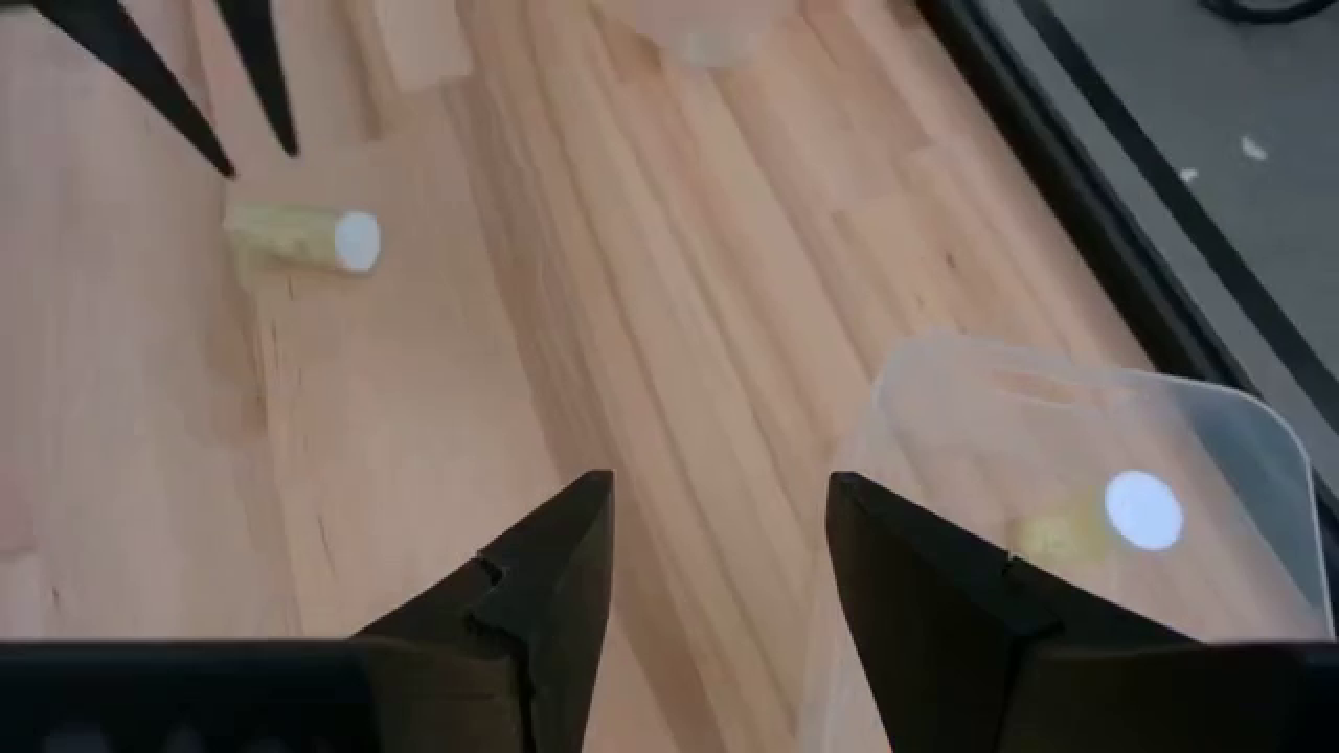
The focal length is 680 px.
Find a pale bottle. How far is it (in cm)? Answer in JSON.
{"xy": [304, 237], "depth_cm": 32.2}
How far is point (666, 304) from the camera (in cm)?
31.6
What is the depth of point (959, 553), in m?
0.076
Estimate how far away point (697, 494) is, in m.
0.285
